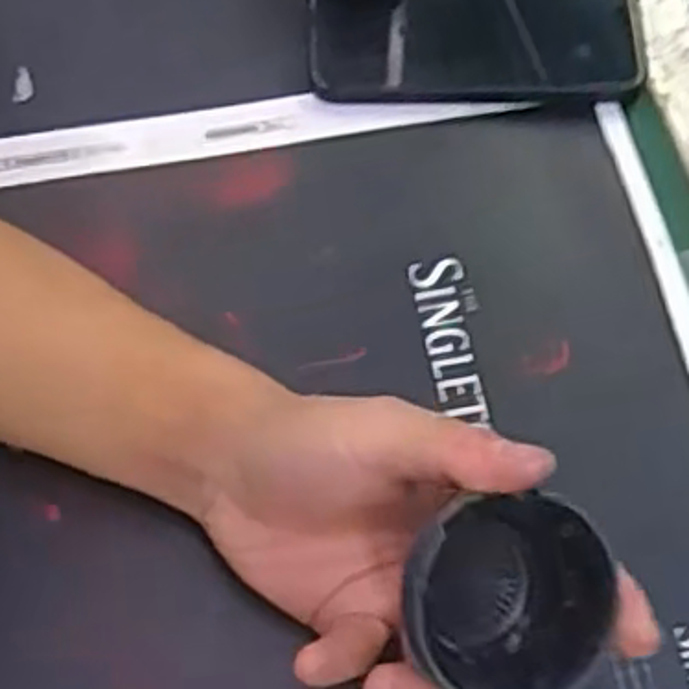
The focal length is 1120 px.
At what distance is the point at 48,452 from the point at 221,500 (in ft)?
0.239

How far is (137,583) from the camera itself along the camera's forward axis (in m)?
0.413

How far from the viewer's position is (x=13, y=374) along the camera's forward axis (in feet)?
1.249

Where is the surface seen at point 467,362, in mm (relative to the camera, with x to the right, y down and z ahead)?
(49, 7, 450)

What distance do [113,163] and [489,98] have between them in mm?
165

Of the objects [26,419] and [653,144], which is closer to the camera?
[26,419]

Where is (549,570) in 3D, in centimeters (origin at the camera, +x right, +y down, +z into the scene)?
(6.0, 6.5, 32.8)

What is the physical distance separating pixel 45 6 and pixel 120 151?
0.353 ft

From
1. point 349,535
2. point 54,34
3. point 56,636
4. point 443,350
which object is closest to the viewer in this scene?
point 349,535

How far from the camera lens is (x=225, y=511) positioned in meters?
0.374

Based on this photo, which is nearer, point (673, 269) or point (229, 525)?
point (229, 525)

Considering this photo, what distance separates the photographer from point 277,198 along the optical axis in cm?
47.8

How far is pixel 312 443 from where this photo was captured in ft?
1.130

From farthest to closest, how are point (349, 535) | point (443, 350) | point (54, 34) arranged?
1. point (54, 34)
2. point (443, 350)
3. point (349, 535)

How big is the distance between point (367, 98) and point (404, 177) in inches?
1.63

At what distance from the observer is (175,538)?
41.7cm

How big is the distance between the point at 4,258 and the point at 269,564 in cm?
14.3

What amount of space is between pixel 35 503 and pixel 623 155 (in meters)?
0.279

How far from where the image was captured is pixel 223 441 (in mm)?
368

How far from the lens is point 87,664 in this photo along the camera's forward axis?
1.320ft

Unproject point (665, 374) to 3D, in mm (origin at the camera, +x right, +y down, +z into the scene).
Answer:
(127, 12, 446)

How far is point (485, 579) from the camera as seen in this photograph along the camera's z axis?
0.337 metres
